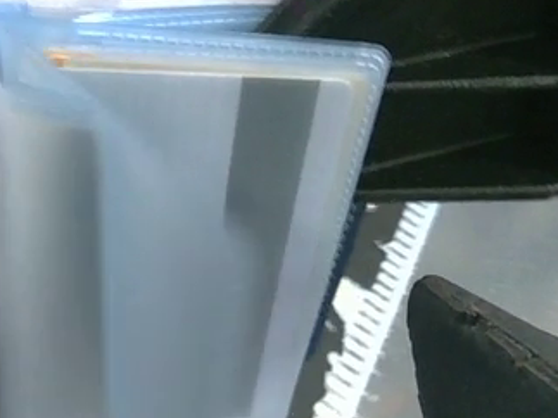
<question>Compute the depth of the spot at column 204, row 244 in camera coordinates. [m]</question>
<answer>0.128 metres</answer>
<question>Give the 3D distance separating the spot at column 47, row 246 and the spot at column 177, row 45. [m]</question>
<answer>0.036 metres</answer>
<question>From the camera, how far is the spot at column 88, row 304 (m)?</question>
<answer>0.114 metres</answer>
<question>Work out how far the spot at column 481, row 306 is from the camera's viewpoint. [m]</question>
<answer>0.123 metres</answer>
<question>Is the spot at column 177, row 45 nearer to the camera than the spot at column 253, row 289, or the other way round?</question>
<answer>The spot at column 177, row 45</answer>
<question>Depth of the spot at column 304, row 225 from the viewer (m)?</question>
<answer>0.133 metres</answer>
